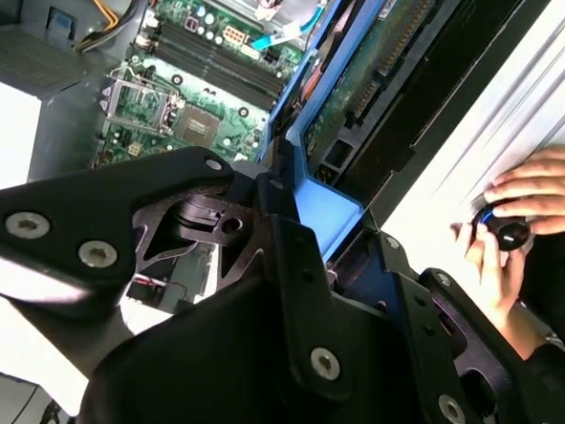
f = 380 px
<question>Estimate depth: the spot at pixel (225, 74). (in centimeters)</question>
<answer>Roughly 37.8 cm.</answer>
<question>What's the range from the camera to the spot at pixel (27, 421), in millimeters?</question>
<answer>Roughly 1344 mm.</answer>
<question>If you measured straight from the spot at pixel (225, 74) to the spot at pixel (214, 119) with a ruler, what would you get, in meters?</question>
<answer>Roughly 0.049 m.</answer>
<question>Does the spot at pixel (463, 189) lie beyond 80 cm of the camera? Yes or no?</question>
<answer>No.</answer>
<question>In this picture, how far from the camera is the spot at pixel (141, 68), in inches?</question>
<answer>Roughly 14.9 in.</answer>
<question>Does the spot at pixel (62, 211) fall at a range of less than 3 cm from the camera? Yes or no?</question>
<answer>No.</answer>
